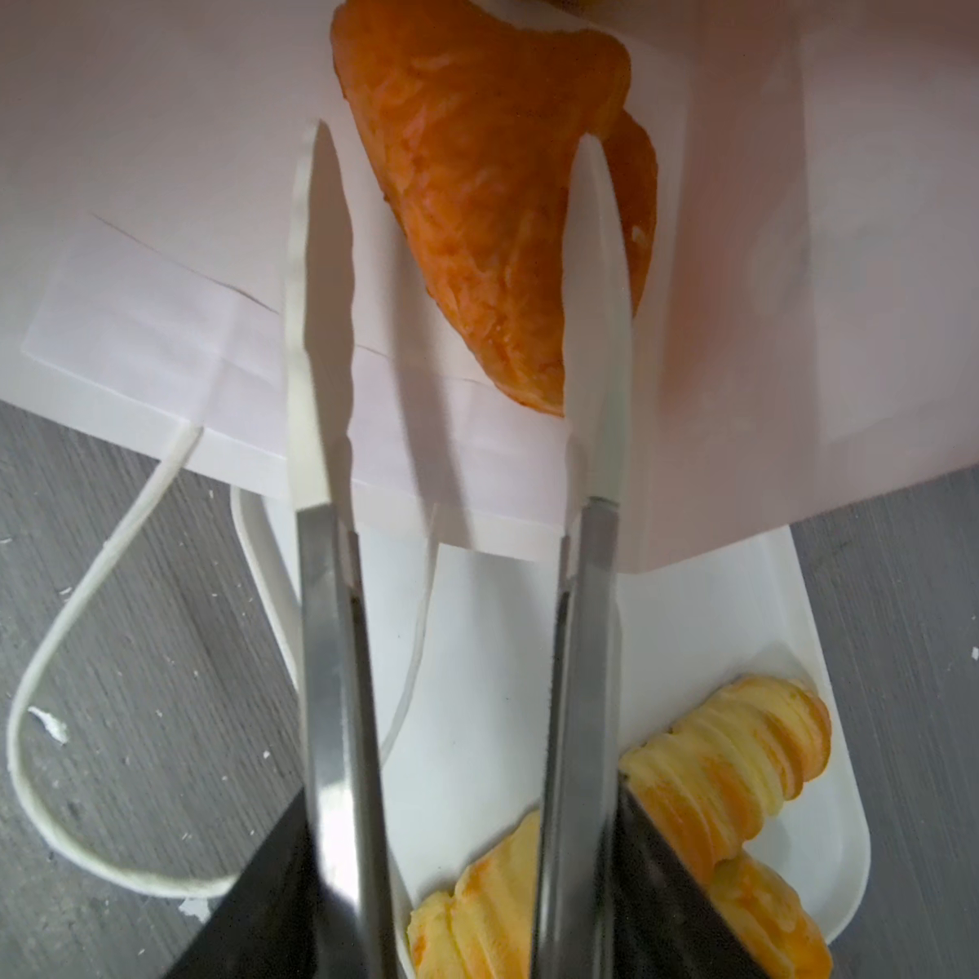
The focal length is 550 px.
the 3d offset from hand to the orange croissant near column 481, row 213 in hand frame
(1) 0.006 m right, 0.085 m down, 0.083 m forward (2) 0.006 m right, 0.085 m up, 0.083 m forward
(2)
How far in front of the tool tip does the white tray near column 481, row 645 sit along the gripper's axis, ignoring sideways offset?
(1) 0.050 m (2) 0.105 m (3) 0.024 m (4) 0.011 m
(2)
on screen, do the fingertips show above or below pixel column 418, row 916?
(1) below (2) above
(2)
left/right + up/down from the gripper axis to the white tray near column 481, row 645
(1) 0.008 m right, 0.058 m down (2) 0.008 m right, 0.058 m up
(1)
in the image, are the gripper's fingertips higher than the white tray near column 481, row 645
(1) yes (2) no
(2)
